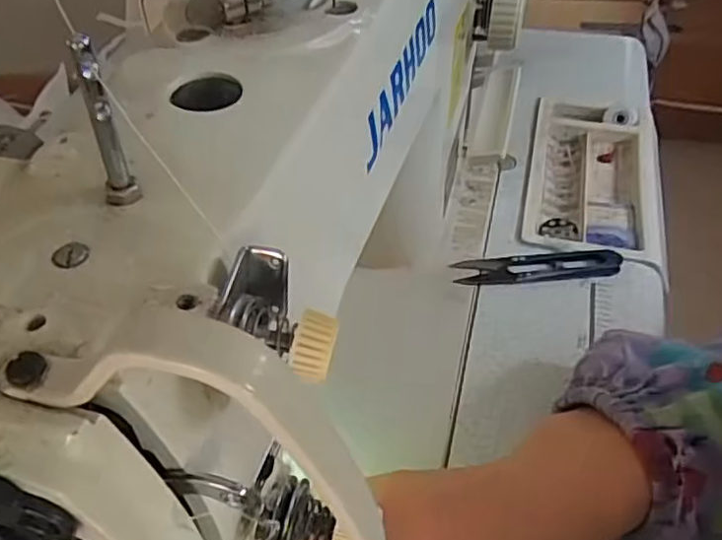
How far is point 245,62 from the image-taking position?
0.203 meters

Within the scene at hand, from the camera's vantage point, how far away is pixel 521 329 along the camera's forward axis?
0.415m

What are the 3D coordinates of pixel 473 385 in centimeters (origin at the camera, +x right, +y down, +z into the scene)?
(6.4, 6.6, 38.4)

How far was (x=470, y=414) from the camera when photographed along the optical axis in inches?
14.57

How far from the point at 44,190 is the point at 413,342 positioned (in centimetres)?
27.6

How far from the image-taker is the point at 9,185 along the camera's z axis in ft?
0.547

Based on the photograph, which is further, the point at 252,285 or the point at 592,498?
the point at 592,498

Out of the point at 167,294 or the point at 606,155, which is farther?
the point at 606,155

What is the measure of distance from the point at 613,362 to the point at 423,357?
10.6 centimetres

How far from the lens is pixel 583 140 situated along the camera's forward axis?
0.561m

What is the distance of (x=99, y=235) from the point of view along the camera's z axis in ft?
0.484

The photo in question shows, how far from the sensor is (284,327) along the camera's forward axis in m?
0.139

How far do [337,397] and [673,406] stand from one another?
16.2 centimetres

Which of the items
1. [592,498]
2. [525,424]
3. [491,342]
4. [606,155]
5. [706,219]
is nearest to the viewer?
[592,498]

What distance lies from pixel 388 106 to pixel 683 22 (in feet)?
5.805

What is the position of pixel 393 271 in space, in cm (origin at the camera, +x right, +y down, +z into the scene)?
(2.0, 0.1, 44.0)

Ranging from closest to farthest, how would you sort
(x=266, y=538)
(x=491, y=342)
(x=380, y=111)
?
(x=266, y=538)
(x=380, y=111)
(x=491, y=342)

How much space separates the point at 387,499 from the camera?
0.272m

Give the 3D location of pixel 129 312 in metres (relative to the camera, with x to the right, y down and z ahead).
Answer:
(-0.048, 0.009, 0.133)

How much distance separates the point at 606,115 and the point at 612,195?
96 millimetres

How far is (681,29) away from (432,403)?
1.627 m

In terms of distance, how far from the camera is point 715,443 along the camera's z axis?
0.967 feet

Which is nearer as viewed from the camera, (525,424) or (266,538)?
(266,538)
